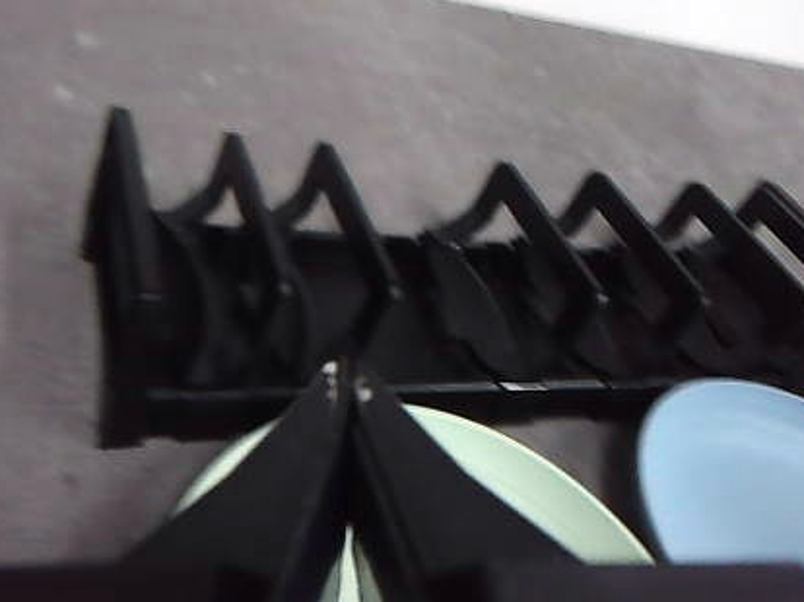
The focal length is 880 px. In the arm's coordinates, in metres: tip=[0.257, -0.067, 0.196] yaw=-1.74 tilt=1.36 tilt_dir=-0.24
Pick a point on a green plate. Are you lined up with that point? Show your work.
Green plate: at (517, 480)
Spot straight below the gripper: below the image
Gap right in the image: about 0.127 m
Gap up in the image: about 0.158 m
Image right, in the arm's axes = (cos(yaw), sin(yaw)) = (cos(-1.74), sin(-1.74)) = (-0.168, -0.986)
Image up, in the arm's axes = (-sin(yaw), cos(yaw)) = (0.986, -0.168)
Move = gap right * image right + gap up * image up = 0.127 * (-0.168, -0.986) + 0.158 * (0.986, -0.168) = (0.134, -0.152) m
New position = tip + move = (0.257, -0.067) + (0.134, -0.152) = (0.391, -0.219) m
Length of the move = sqrt(0.134^2 + (-0.152)^2) = 0.203 m
Lined up (within 0.02 m)? 0.203 >= 0.02, so no
